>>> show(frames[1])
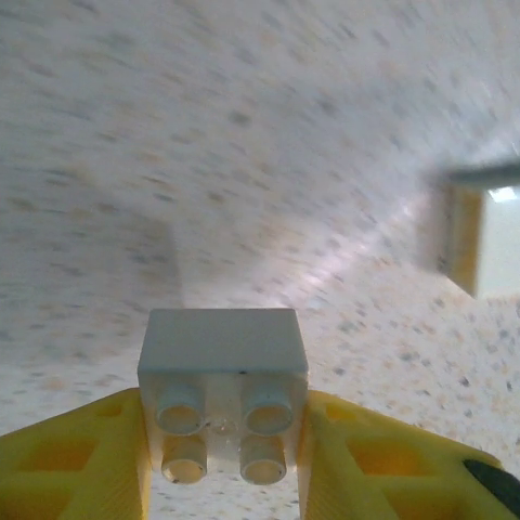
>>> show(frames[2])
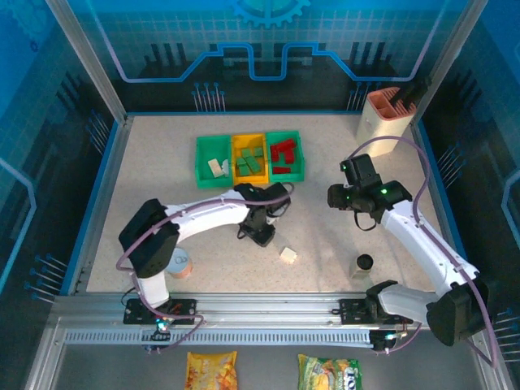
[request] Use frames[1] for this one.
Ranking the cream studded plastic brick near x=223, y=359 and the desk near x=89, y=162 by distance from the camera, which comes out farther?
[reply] the desk
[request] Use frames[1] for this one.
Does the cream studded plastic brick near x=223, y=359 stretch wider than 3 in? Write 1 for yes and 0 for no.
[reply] 0
